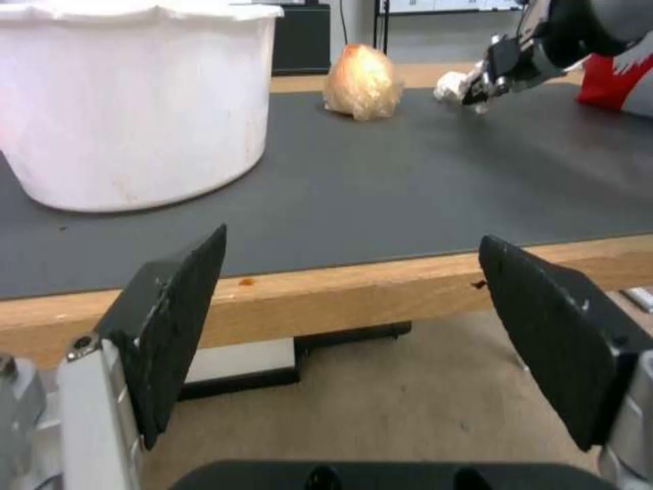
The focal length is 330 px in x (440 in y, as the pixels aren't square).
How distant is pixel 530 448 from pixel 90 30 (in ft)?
3.869

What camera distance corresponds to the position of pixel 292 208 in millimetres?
227

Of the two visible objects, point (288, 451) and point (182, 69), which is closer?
point (182, 69)

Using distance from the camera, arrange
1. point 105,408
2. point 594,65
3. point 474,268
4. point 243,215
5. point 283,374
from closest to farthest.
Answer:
point 105,408, point 474,268, point 243,215, point 594,65, point 283,374

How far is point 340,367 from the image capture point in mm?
1190

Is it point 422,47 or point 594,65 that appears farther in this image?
point 422,47

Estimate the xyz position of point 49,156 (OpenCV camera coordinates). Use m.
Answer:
(-0.164, -0.039, 0.196)

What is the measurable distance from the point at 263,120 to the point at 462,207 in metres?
0.161

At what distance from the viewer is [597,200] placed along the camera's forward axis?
9.03 inches

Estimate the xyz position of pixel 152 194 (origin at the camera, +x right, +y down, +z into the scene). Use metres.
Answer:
(-0.112, -0.024, 0.214)

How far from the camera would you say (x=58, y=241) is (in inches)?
7.66

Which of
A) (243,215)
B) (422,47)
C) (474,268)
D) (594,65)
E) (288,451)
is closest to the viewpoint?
(474,268)

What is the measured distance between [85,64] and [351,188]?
6.63 inches

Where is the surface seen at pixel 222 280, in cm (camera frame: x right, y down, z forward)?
(-5.4, 1.4, 17.4)

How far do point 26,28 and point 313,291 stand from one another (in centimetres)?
16.9

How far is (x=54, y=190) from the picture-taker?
0.210 m

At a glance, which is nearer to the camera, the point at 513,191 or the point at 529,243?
the point at 529,243

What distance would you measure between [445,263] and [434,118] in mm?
242

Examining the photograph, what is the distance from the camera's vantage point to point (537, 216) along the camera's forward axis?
0.709 feet

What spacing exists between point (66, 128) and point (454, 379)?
1.200m

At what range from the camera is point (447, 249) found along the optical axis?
0.191 metres

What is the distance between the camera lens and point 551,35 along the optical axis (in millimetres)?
288

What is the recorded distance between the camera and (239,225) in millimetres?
209
